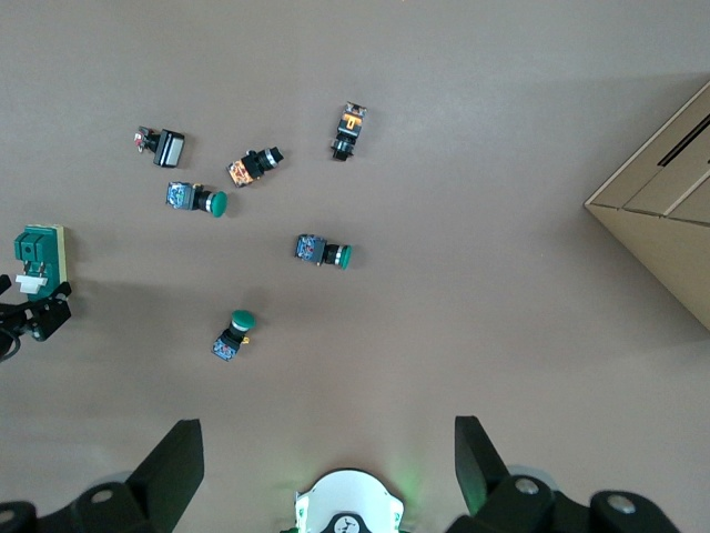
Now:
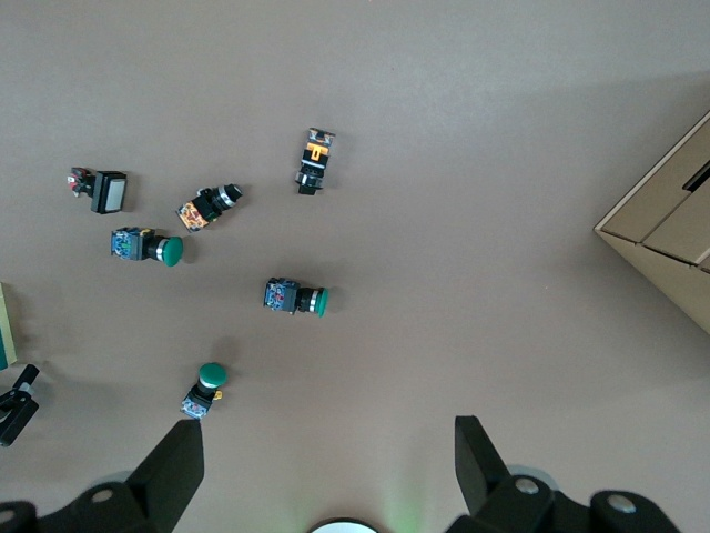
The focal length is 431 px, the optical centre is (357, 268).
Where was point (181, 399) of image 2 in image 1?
[213, 340]
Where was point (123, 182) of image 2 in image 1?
[182, 142]
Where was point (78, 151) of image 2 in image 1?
[145, 114]
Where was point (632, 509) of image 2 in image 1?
on the gripper
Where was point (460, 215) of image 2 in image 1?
[470, 186]
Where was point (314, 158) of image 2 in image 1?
[349, 127]
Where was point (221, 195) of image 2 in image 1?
[266, 156]
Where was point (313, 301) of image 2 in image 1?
[338, 254]
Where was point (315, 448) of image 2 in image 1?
[329, 396]
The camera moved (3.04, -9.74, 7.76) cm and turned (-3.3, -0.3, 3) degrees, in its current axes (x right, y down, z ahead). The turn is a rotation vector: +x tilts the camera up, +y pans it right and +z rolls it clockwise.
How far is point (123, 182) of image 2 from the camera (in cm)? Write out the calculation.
Match in image 1: (182, 142)
Lens distortion: small
Without the rotation = (182, 142) rotated by (3.3, 0.3, -3) degrees = (174, 124)
Shift in y = 124 − 182 = -58 px
Pixels from centre = 124 − 268 = -144 px
Depth = (focal length × move down − pixels from centre × move ahead) ÷ shift = (431 × (-9.74) − (-144) × 7.76) ÷ (-58) = (-4197.94 − (-1117.44)) ÷ (-58) = -3080.5 ÷ (-58) = 53.1 cm
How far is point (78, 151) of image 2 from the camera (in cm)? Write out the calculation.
Match in image 1: (145, 114)
Lens distortion: small
Without the rotation = (145, 114) rotated by (3.3, 0.3, -3) degrees = (135, 97)
Shift in x = 135 − 78 = 57 px
Pixels from centre = 135 − 357 = -222 px
Depth = (focal length × move right − pixels from centre × move ahead) ÷ shift = (431 × 3.04 − (-222) × 7.76) ÷ 57 = (1310.24 − (-1722.72)) ÷ 57 = 3032.96 ÷ 57 = 53.2 cm
